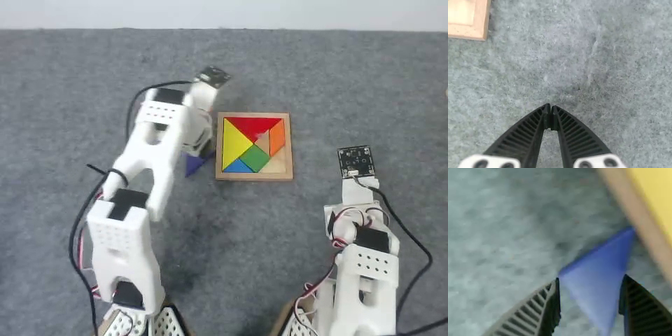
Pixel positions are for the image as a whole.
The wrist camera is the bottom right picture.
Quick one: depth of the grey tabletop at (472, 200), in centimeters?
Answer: Estimated at 14.4 cm.
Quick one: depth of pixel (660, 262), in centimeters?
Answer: Estimated at 13.0 cm.
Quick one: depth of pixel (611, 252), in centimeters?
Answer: Estimated at 13.5 cm.
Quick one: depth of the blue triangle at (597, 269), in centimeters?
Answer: Estimated at 13.9 cm.
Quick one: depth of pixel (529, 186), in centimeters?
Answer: Estimated at 13.6 cm.
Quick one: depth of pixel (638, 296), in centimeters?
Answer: Estimated at 11.1 cm.
